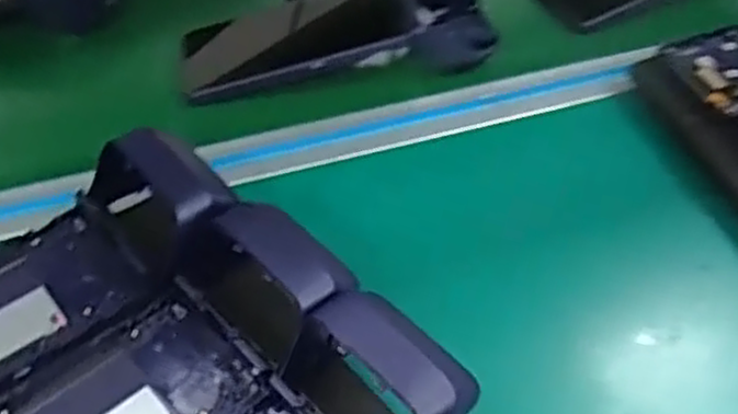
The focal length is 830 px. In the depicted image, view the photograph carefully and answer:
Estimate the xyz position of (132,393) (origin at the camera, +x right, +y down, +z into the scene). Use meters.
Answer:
(-0.115, 0.091, 0.408)

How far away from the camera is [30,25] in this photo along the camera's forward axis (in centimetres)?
66.3

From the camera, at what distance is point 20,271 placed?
1.514 ft

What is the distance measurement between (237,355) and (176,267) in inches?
2.35

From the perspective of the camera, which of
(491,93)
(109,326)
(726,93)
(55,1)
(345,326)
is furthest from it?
(55,1)

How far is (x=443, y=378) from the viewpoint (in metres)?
0.358

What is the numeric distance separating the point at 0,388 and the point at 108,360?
52mm

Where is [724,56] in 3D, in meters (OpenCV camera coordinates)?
(0.243, -0.103, 0.565)

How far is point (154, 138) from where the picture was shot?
1.539ft

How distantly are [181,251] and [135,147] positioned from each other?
70 millimetres

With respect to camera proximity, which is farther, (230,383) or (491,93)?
(491,93)

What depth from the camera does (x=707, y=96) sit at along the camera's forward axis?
550 mm

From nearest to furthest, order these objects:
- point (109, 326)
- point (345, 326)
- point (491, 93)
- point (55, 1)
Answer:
point (345, 326) → point (109, 326) → point (491, 93) → point (55, 1)

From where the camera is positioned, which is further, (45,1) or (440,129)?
(45,1)

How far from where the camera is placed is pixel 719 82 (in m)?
0.553

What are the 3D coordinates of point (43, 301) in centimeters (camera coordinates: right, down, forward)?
(-17.3, 5.0, 44.5)

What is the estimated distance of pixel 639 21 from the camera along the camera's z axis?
2.193 ft

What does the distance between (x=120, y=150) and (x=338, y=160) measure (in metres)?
0.142

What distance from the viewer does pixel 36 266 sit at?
463 millimetres

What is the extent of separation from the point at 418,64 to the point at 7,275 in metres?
0.335

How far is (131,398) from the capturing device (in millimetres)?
406

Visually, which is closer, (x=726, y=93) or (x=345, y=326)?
(x=345, y=326)

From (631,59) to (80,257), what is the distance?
39.6 cm
